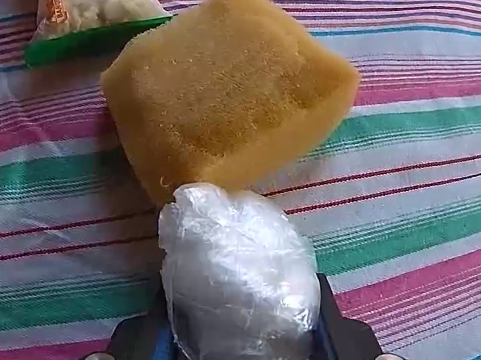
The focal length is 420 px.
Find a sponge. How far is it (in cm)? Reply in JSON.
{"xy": [223, 94], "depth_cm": 11.6}
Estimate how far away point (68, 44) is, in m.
0.146
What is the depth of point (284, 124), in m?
0.114
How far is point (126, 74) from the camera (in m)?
0.121
